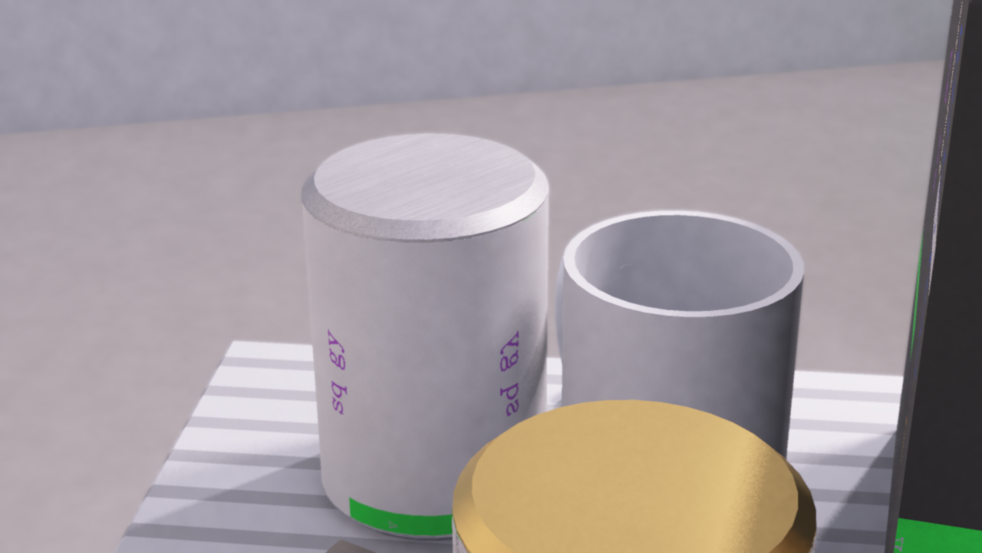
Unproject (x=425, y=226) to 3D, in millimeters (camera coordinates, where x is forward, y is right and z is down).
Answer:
(424, -18, -14)

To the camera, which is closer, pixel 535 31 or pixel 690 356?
pixel 690 356

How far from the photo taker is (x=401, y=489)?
462 millimetres

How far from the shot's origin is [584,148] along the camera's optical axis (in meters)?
3.189

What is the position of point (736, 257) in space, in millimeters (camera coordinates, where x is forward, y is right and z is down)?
(454, 73, -6)

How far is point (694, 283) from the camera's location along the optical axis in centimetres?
46.4

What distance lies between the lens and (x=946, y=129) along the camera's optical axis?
34.5cm

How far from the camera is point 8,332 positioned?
250.1cm

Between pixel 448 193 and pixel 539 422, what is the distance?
12.6 centimetres

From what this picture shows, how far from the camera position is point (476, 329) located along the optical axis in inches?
17.30

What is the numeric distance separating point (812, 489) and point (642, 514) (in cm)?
21.2

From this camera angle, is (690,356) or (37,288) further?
(37,288)

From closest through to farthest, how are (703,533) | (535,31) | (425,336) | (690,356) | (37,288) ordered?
(703,533), (690,356), (425,336), (37,288), (535,31)

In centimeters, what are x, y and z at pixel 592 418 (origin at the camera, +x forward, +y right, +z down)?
(33.2, 2.2, 3.1)

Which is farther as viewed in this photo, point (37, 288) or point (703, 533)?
point (37, 288)

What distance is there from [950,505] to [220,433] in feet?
0.899

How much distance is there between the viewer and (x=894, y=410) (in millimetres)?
540

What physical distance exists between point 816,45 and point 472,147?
325.1 cm

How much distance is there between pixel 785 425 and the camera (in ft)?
1.423

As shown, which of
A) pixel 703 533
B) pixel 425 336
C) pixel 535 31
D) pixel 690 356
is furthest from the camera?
pixel 535 31

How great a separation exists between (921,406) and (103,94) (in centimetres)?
313.8

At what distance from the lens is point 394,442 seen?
0.455m

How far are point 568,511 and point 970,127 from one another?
11.0cm
